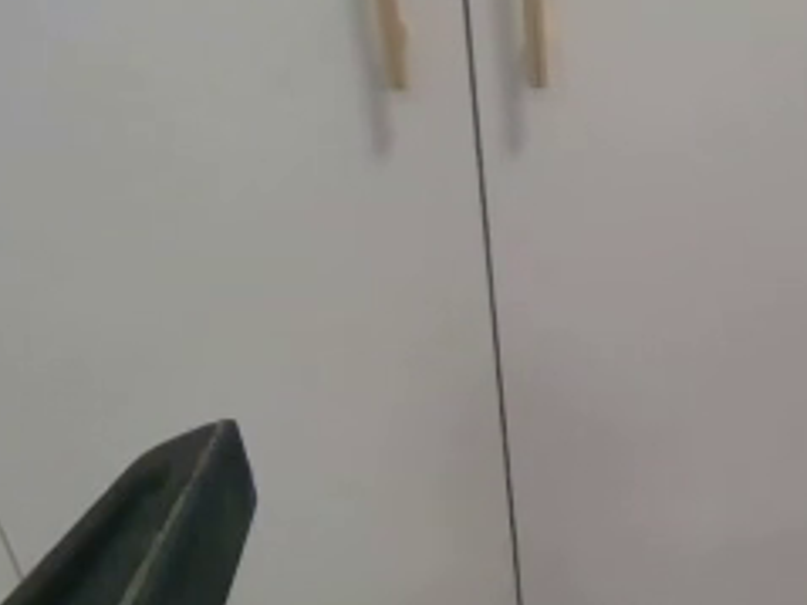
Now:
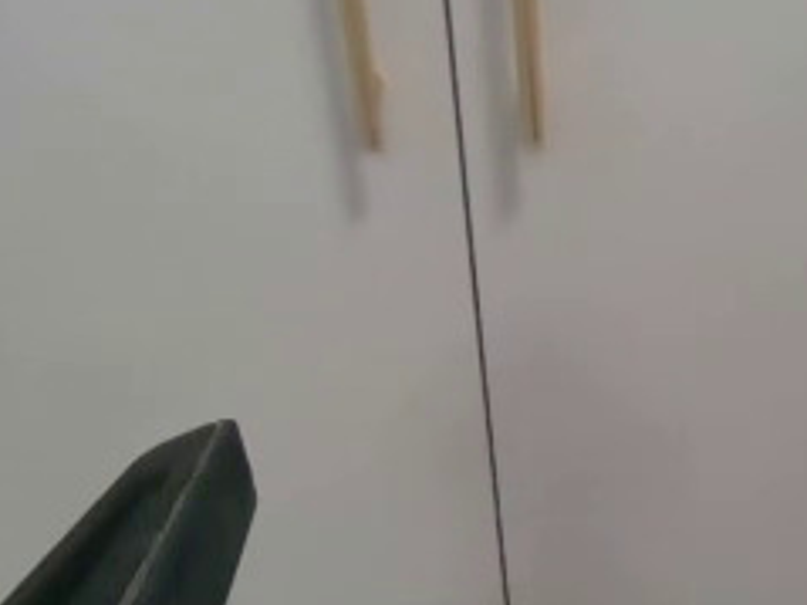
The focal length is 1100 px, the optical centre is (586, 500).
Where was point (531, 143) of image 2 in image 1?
[537, 88]
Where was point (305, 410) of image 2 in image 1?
[333, 329]
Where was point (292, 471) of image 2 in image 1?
[319, 386]
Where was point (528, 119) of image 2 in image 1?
[534, 68]
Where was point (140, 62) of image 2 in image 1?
[195, 13]
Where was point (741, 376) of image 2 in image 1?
[718, 298]
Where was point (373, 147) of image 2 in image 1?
[398, 87]
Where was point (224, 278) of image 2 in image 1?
[263, 208]
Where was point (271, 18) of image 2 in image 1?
out of view
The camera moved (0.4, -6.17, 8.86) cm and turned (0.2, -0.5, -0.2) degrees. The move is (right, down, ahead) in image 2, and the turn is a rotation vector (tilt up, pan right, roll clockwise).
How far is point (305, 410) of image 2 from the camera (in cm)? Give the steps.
Same point in image 1: (333, 329)
Lens distortion: small
With the camera's turn undone = (333, 329) rotated by (-0.2, 0.5, 0.2) degrees = (344, 332)
Shift in y = 332 - 410 = -78 px
Pixels from centre = 332 - 500 = -168 px
Depth = (focal length * move down - pixels from centre * move ahead) / shift = (1100 * (-6.17) - (-168) * 8.86) / (-78) = (-6787 - (-1488.48)) / (-78) = -5298.52 / (-78) = 67.9 cm
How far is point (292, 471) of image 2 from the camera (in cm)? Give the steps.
Same point in image 1: (319, 386)
Lens distortion: small
With the camera's turn undone = (319, 386) rotated by (-0.2, 0.5, 0.2) degrees = (330, 389)
Shift in y = 389 - 471 = -82 px
Pixels from centre = 389 - 500 = -111 px
Depth = (focal length * move down - pixels from centre * move ahead) / shift = (1100 * (-6.17) - (-111) * 8.86) / (-82) = (-6787 - (-983.46)) / (-82) = -5803.54 / (-82) = 70.8 cm
